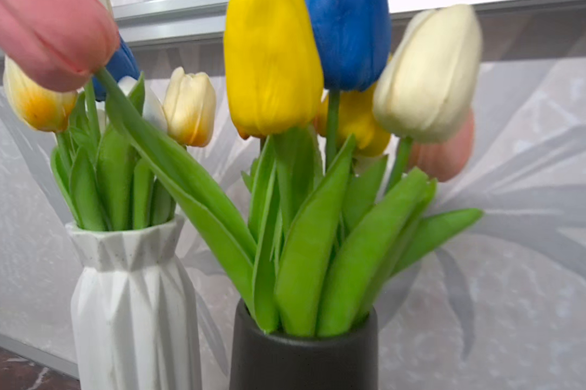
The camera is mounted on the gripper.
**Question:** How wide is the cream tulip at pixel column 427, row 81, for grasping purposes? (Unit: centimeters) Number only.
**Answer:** 3.1

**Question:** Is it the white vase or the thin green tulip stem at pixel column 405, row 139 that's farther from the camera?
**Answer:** white vase

